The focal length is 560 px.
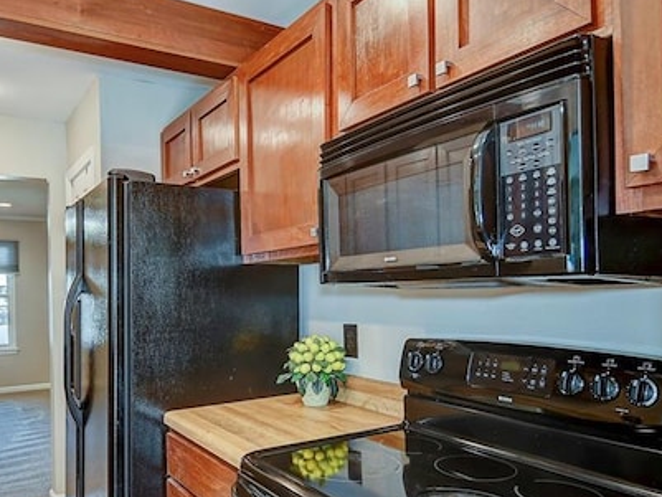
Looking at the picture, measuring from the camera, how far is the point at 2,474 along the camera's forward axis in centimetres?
370

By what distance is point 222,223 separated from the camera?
2002 millimetres

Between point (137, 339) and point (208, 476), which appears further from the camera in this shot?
point (137, 339)

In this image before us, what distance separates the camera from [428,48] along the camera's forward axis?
4.15ft

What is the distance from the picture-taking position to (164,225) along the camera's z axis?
1874 mm

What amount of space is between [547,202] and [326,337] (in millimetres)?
1192

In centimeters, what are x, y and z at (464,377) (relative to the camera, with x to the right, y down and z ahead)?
(34, 33, 146)

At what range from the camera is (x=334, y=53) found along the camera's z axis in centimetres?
157

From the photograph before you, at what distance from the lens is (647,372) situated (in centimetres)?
113

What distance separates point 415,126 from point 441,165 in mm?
122

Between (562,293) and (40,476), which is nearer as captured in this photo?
(562,293)

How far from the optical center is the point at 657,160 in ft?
2.91

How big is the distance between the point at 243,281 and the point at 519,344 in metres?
1.00

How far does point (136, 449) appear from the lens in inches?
69.3

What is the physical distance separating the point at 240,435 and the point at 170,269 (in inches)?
25.2

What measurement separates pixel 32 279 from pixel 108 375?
6.02 metres

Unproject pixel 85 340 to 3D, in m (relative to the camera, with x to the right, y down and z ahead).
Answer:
(-0.93, 0.35, 2.03)

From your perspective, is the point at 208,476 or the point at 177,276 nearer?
the point at 208,476

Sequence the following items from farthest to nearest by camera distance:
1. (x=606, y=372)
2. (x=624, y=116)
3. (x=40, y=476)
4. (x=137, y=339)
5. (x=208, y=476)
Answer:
(x=40, y=476)
(x=137, y=339)
(x=208, y=476)
(x=606, y=372)
(x=624, y=116)

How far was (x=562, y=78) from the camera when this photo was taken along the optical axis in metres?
0.96

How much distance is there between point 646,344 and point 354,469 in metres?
0.66

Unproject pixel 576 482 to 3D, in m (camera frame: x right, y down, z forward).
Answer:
(0.49, 0.48, 1.17)

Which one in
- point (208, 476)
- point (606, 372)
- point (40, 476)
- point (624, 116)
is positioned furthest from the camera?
point (40, 476)
